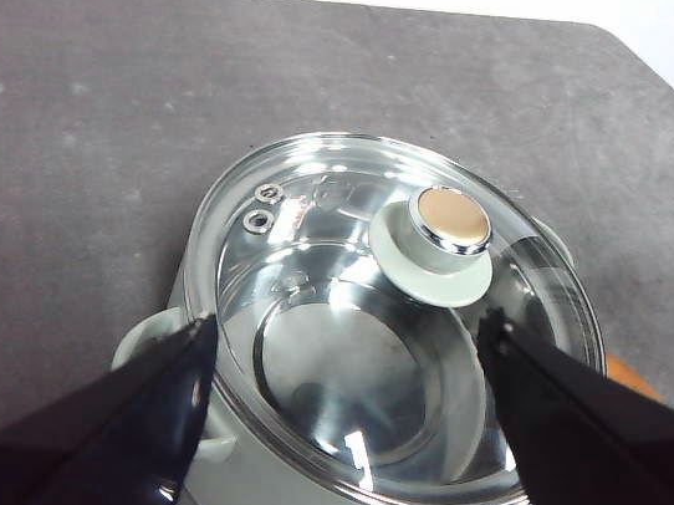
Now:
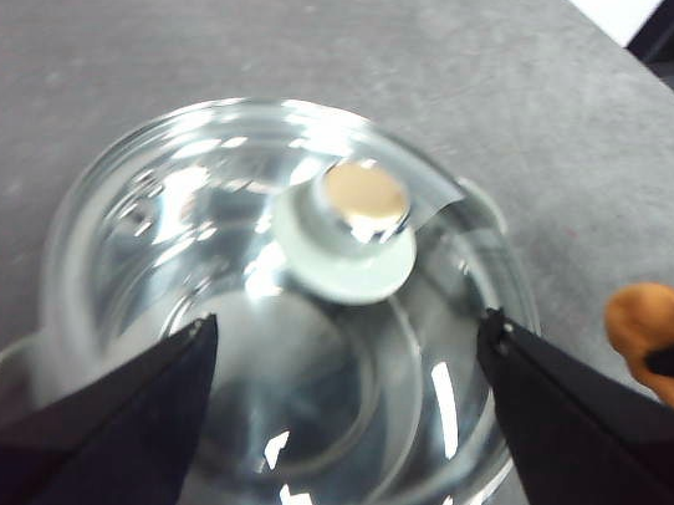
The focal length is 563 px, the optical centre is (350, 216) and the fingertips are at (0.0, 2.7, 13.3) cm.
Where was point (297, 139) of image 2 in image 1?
[391, 171]
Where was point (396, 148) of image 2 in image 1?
[475, 184]
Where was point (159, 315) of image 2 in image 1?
[258, 311]
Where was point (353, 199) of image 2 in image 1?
[441, 220]
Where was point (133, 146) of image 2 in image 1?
[256, 163]
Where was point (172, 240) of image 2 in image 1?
[276, 249]
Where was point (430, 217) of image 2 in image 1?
[505, 247]
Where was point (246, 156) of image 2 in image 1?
[344, 182]
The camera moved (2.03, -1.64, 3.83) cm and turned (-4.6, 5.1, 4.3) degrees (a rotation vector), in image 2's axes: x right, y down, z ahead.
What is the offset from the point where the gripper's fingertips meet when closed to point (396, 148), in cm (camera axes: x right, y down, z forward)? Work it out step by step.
In image 1: (475, 184)
Lens distortion: small
Without the rotation = (475, 184) rotated by (4.6, -5.1, -4.3) degrees = (420, 132)
Disparity in x = 420 − 396 = 24 px
Pixels from centre = 420 − 350 = 70 px
Depth = (focal length × move right − pixels from centre × move ahead) / disparity = (563 × 2.03 − 70 × 3.83) / 24 = (1142.89 − 268.1) / 24 = 874.79 / 24 = 36.4 cm
Right of the camera = (x − centre x) × depth / focal length = (396 − 350) × 36.4 / 563 = 3.0 cm
Down from the camera = (y − centre y) × depth / focal length = (148 − 216) × 36.4 / 563 = -4.4 cm
Offset = (right, down, depth) − fingertips = (3.0, -4.4, 36.4) − (0.0, 2.7, 13.3) = (3.0, -7.1, 23.1) cm
Would closing now pinch that exact spot? no
